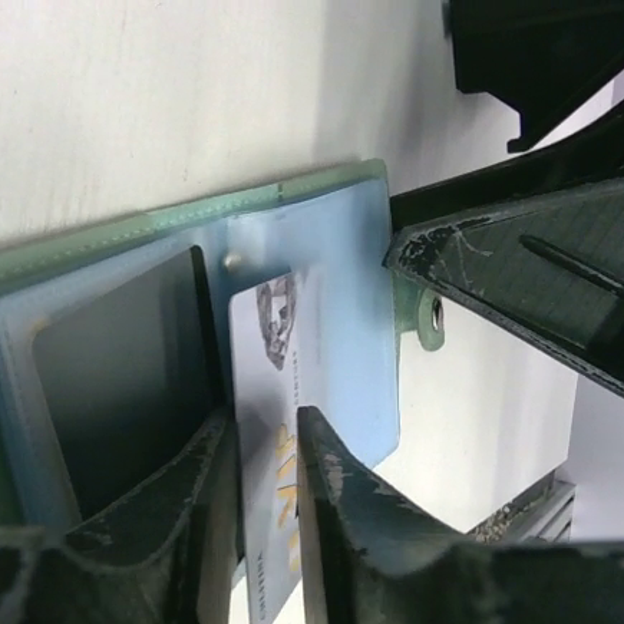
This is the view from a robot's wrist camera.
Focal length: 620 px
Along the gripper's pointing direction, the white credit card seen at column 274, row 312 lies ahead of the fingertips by 17 mm.
